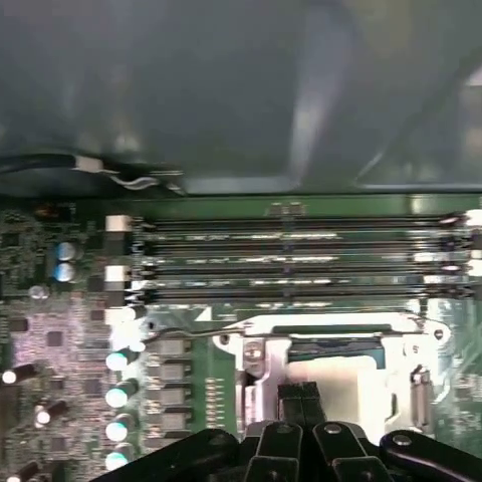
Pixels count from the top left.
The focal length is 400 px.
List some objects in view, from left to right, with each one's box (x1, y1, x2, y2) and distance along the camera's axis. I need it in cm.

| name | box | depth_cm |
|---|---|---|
| silver cylindrical capacitor | [1, 364, 38, 385] | 16.1 |
| silver cylindrical capacitor | [28, 285, 49, 300] | 17.4 |
| silver cylindrical capacitor | [35, 400, 69, 426] | 16.0 |
| silver cylindrical capacitor | [54, 263, 75, 282] | 16.7 |
| silver cylindrical capacitor | [55, 242, 79, 261] | 16.8 |
| silver cylindrical capacitor | [105, 413, 137, 442] | 16.3 |
| silver cylindrical capacitor | [105, 443, 135, 471] | 16.6 |
| silver cylindrical capacitor | [105, 379, 139, 409] | 16.4 |
| silver cylindrical capacitor | [105, 347, 140, 372] | 16.5 |
| silver cylindrical capacitor | [124, 304, 148, 321] | 16.6 |
| black RAM slot | [151, 213, 466, 234] | 17.0 |
| black RAM slot | [155, 262, 465, 281] | 17.5 |

